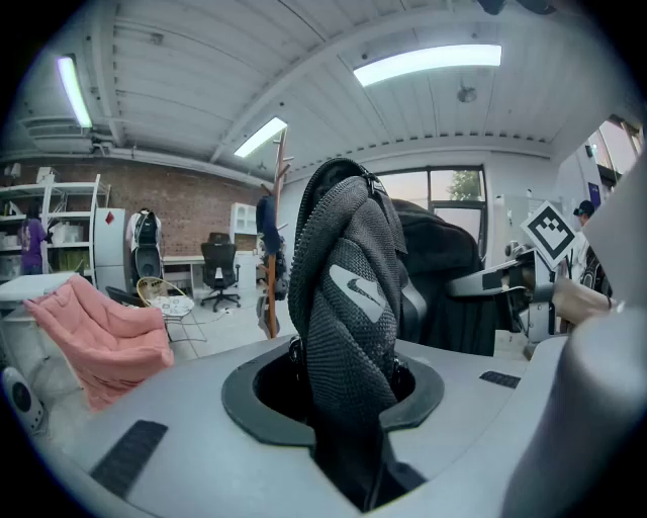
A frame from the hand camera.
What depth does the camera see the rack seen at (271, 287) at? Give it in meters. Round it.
0.7 m
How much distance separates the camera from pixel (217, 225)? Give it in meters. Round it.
2.9 m
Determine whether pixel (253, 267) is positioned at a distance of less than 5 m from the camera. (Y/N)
Y
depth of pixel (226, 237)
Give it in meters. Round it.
2.0 m
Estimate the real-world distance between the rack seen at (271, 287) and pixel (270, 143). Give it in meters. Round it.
2.8 m
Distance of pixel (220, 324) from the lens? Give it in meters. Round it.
1.6 m
